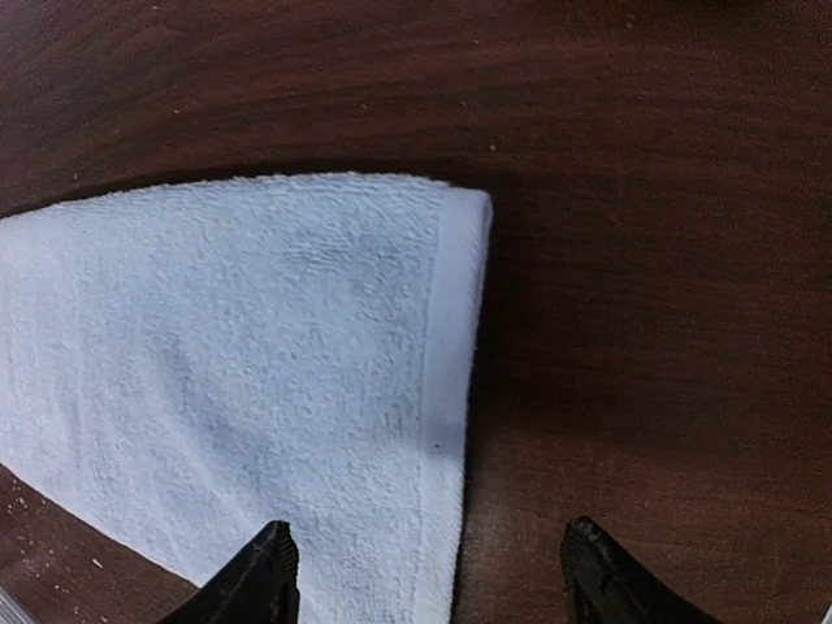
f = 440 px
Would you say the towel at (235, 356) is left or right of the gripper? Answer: left
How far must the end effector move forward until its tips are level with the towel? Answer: 0.060m
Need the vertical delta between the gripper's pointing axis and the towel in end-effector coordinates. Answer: 0.016m up
